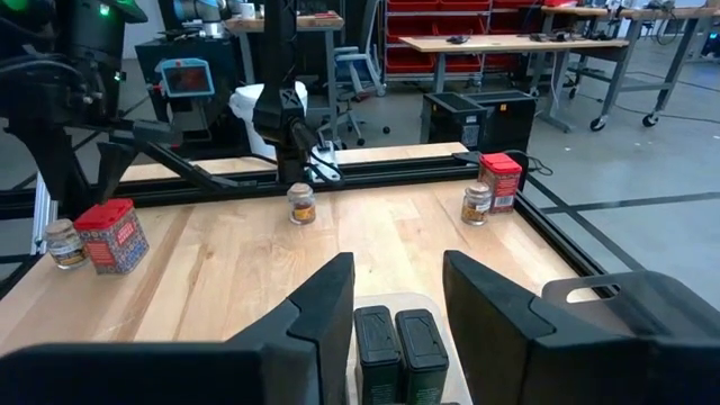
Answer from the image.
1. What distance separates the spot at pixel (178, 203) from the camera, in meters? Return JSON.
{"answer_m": 0.633}
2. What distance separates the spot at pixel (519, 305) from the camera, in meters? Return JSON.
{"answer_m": 0.071}
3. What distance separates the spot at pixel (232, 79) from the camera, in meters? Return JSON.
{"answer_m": 2.456}
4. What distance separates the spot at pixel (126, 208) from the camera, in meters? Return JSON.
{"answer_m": 0.474}
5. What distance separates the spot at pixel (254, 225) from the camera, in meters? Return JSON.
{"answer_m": 0.575}
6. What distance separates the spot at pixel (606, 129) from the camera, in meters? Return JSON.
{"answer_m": 3.426}
